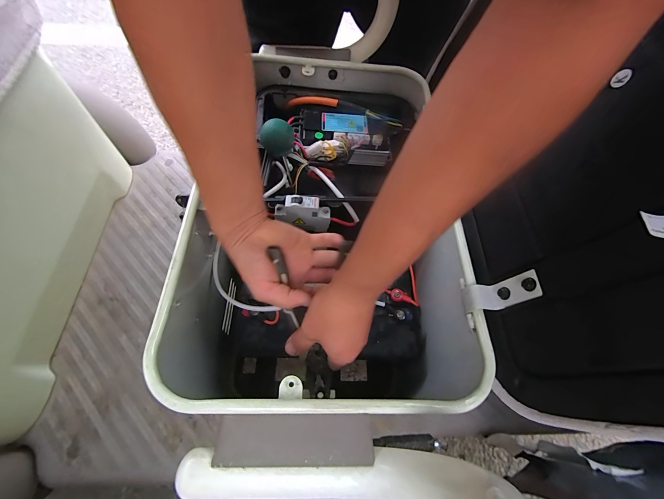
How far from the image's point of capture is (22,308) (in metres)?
0.449

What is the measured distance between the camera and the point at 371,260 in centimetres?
23.2

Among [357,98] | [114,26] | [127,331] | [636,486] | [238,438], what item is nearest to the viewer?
[238,438]

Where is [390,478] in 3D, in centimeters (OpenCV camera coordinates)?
(4.3, 16.8, 21.3)

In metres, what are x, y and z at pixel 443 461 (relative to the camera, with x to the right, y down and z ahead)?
(0.073, 0.137, 0.188)

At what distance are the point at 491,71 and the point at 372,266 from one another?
0.491ft

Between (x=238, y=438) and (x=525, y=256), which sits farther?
(x=525, y=256)

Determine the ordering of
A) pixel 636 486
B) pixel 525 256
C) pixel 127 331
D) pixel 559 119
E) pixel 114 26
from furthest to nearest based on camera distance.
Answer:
pixel 114 26
pixel 127 331
pixel 636 486
pixel 525 256
pixel 559 119

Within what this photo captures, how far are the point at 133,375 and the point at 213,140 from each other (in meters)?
0.493

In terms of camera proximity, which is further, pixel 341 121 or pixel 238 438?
pixel 341 121

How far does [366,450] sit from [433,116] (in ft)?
0.854

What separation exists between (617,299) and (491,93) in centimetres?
16.6

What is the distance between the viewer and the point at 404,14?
17.53 inches

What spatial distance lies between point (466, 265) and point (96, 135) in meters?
0.728

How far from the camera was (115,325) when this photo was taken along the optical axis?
562mm

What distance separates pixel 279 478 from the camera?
0.225 metres

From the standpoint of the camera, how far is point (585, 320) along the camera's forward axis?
0.217m

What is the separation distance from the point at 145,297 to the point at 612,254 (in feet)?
2.279

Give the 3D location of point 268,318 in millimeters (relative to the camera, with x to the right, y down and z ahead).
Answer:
(-92, 99, 419)

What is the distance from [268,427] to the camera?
0.776ft

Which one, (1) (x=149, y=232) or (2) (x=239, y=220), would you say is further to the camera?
(1) (x=149, y=232)

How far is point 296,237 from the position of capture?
0.342 m

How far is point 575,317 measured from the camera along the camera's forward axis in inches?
8.83
